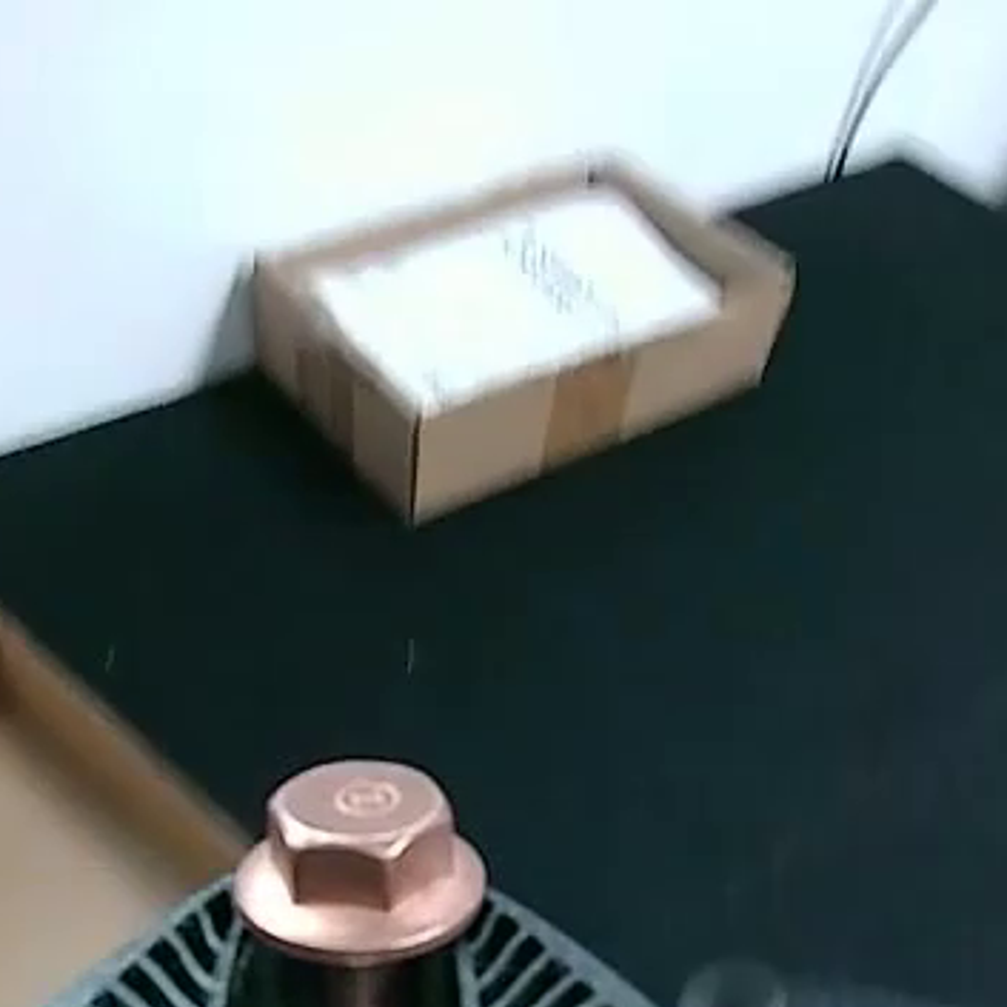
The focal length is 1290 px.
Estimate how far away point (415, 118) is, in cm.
46.6
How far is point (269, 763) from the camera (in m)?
0.40
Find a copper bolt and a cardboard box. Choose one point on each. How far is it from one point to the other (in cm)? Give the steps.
Copper bolt: at (363, 882), depth ≈ 10.5 cm
Cardboard box: at (446, 457), depth ≈ 45.8 cm
Difference in the image plane ≈ 9.1 cm
Depth difference = 45.8 - 10.5 = 35.3 cm
Total distance = √(difference in the image plane² + depth difference²) = √(9.1² + 35.3²) = 36.5 cm
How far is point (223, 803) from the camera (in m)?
0.38
